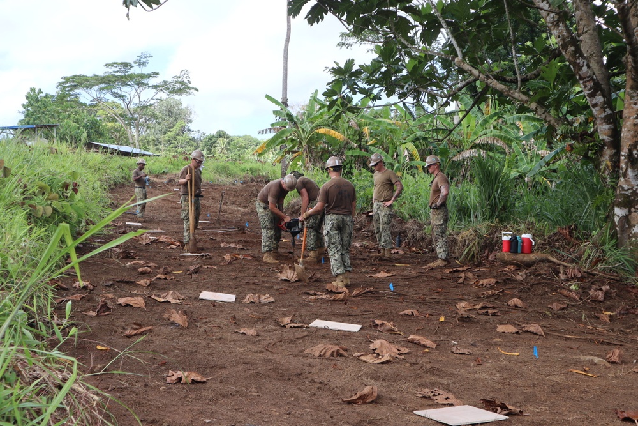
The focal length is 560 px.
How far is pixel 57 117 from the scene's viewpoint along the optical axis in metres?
39.0

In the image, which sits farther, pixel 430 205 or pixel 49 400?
pixel 430 205

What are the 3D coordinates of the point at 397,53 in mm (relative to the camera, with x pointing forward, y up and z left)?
(7957, 2286, -1120)

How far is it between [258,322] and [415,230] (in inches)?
260

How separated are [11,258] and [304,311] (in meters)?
3.10

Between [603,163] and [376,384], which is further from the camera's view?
[603,163]

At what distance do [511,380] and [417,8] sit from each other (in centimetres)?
429

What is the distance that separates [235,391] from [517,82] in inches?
249

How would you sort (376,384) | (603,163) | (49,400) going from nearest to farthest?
(49,400), (376,384), (603,163)

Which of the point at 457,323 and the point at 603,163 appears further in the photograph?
the point at 603,163

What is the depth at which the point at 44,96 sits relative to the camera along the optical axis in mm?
40031

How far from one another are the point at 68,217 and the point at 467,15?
6.37 meters

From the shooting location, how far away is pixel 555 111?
796 centimetres

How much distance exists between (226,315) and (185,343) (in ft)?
3.59

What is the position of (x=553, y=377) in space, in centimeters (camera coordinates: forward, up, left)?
(454, -134, -192)

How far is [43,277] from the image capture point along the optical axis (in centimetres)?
550

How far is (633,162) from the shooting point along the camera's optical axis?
7.18 m

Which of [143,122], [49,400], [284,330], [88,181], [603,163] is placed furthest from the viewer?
[143,122]

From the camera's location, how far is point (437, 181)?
9.38 m

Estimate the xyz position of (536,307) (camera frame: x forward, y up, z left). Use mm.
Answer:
(6926, -1178, -2710)

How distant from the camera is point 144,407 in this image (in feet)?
11.5

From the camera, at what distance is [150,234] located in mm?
11953

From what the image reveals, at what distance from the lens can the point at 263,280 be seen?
8.16 meters
